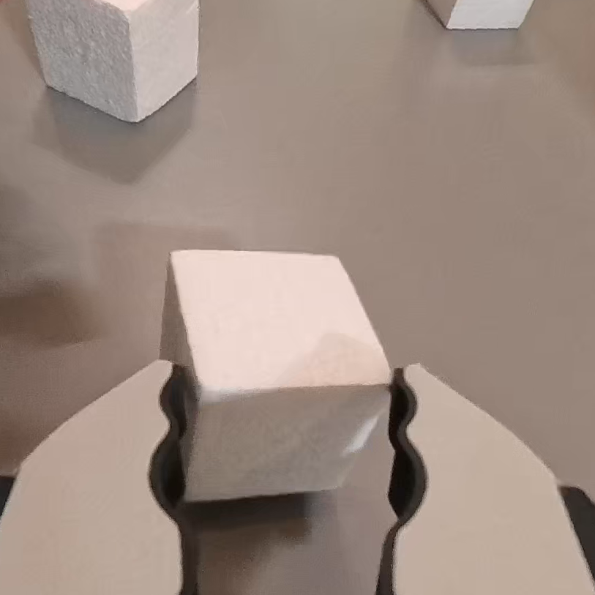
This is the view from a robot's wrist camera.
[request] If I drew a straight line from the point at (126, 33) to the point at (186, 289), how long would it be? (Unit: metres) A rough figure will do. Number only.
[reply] 0.14
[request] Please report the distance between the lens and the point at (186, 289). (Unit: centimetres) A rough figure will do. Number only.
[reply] 15
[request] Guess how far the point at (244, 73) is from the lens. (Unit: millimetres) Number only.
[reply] 313
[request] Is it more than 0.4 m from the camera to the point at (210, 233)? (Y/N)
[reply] N
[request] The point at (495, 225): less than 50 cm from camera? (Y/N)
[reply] Y
